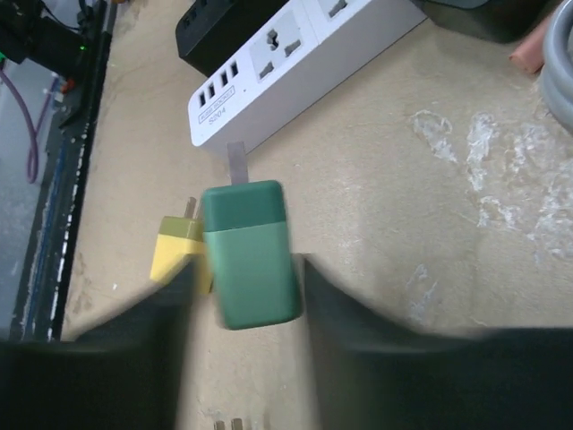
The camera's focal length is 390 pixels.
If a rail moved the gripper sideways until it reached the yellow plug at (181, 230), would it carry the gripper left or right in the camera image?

Left

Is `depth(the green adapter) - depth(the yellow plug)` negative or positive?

Negative

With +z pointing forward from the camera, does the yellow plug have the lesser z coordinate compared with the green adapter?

No

